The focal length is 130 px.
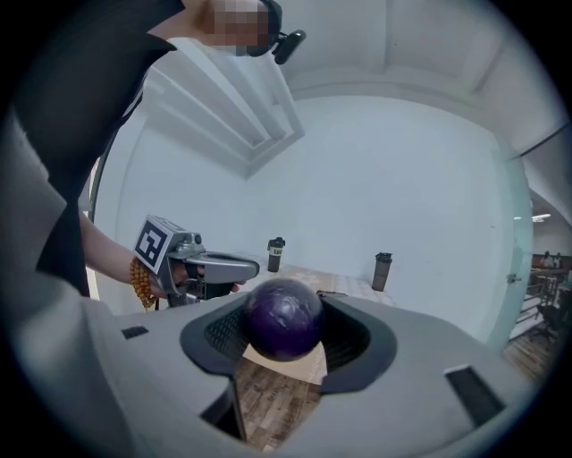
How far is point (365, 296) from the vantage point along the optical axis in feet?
1.844

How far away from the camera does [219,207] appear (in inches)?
41.07

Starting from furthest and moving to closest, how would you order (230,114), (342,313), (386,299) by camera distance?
(230,114)
(386,299)
(342,313)

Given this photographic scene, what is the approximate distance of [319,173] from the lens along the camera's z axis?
3.251 ft

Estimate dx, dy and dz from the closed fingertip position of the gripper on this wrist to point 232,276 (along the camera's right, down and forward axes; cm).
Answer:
(-6.7, 1.5, 6.5)

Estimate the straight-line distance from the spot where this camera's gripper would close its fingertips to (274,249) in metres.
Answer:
0.691

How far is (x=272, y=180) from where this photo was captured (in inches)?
44.84

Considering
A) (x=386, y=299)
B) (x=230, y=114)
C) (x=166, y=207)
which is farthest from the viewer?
(x=230, y=114)

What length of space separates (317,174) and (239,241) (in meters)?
0.904

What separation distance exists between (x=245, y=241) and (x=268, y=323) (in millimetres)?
1183

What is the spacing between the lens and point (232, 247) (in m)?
1.213

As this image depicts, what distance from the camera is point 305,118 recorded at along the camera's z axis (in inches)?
41.79

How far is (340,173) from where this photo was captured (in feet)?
3.058

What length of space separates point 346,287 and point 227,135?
4.710 ft

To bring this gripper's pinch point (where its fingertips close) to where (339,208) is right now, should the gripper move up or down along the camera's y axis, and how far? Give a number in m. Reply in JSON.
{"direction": "up", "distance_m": 0.187}

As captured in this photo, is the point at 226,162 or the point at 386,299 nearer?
the point at 386,299

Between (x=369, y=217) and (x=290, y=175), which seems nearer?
(x=369, y=217)

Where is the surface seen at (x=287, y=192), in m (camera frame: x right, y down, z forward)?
(0.002, -0.283, 1.075)

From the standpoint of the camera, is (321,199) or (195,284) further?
(321,199)

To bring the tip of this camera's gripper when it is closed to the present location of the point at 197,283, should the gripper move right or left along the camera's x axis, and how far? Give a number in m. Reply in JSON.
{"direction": "left", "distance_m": 0.125}

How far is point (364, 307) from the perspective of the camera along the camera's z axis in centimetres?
7.0

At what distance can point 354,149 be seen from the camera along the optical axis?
2.952 ft

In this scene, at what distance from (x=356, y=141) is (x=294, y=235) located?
2.962ft

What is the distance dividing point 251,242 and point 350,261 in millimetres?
820

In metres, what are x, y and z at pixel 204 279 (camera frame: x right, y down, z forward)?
(-0.114, 0.072, 0.162)

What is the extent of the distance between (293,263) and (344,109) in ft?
4.712

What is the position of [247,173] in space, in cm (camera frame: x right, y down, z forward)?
(-39.3, -52.6, 124.2)
